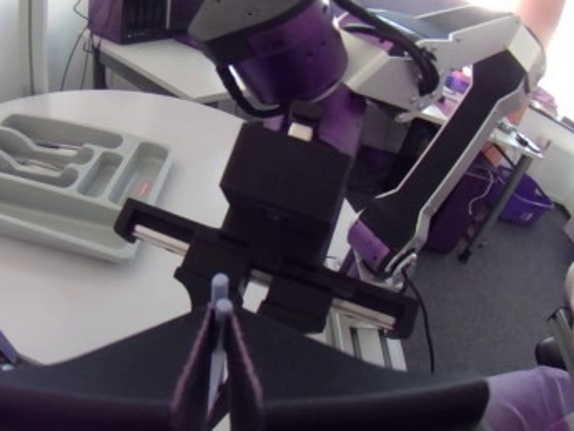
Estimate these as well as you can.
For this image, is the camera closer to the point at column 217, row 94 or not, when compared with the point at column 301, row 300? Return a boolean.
false

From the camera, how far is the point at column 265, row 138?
13.6 cm or so.

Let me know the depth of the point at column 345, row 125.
It's roughly 20.3 cm from the lens.

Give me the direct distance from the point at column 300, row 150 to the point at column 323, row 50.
Roughly 6.0 cm in a straight line.

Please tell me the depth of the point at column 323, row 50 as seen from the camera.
Maybe 16.2 cm.

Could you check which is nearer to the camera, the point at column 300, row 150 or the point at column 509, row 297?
The point at column 300, row 150 is closest.

